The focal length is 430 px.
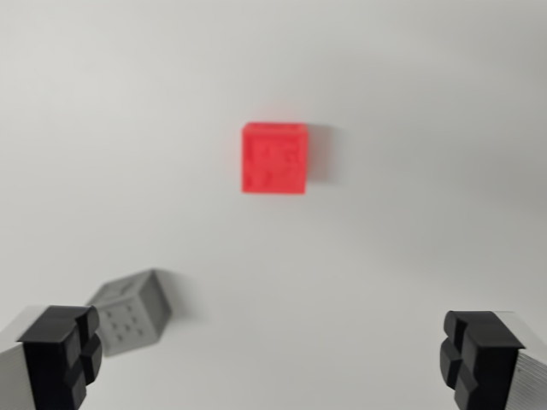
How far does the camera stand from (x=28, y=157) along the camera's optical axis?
0.409 metres

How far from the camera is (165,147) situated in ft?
1.329

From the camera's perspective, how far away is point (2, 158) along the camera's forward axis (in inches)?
16.11

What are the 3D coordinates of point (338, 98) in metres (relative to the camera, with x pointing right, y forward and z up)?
(0.052, 0.392, 0.098)

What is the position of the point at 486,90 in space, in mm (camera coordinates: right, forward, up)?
(185, 390, 104)

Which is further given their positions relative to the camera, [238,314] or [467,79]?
[238,314]

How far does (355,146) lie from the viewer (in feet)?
1.324

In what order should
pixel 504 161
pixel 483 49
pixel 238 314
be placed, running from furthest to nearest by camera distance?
pixel 238 314
pixel 504 161
pixel 483 49

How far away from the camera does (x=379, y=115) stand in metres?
0.396

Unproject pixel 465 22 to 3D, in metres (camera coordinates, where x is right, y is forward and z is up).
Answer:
(0.159, 0.375, 0.158)

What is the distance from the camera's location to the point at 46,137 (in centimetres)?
40.4

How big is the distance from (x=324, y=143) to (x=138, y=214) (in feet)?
0.634

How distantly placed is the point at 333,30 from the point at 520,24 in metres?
0.161

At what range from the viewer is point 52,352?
0.292 feet

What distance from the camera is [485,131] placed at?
399mm

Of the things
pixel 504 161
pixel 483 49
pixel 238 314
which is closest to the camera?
pixel 483 49

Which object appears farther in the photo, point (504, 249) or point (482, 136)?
point (504, 249)

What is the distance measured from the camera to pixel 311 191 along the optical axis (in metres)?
0.416

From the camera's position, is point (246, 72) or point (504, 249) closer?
point (246, 72)

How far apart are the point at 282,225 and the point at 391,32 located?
20.0cm

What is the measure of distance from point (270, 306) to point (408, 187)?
18.3 centimetres

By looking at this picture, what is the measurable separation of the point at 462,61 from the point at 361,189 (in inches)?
5.61

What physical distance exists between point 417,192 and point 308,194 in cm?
10.5
